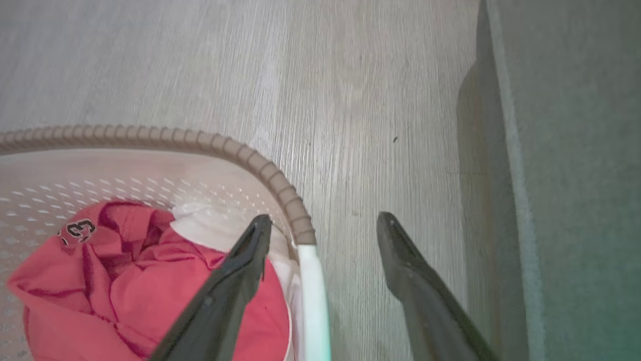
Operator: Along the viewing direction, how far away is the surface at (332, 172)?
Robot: ~26.1 cm
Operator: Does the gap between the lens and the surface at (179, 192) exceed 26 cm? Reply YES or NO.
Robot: NO
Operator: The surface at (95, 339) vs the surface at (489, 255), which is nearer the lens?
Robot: the surface at (95, 339)
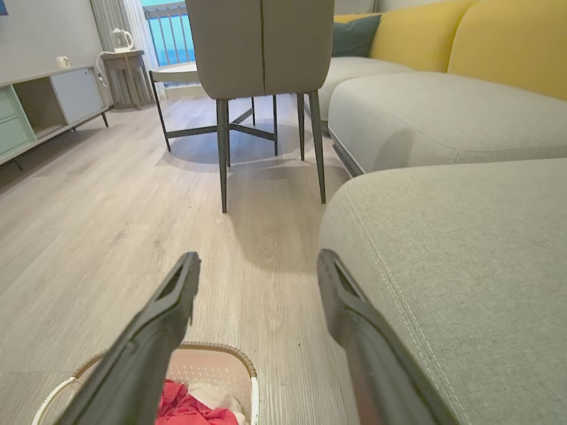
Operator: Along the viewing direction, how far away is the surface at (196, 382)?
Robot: ~47.4 cm
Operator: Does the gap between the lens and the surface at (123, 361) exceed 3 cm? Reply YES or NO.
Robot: YES
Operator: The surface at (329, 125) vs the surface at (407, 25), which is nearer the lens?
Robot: the surface at (329, 125)
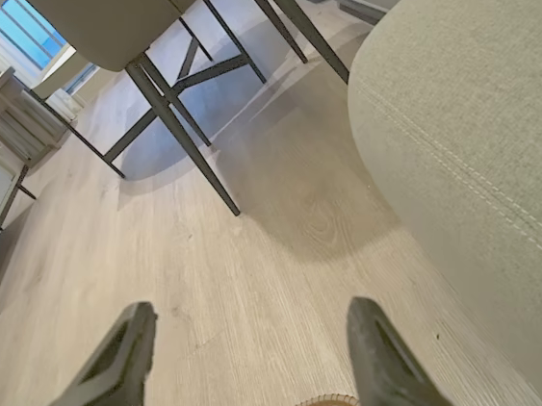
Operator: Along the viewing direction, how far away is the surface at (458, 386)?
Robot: ~53.8 cm
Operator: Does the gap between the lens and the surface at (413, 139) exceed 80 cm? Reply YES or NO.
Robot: NO
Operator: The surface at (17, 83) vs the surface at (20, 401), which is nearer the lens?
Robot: the surface at (20, 401)
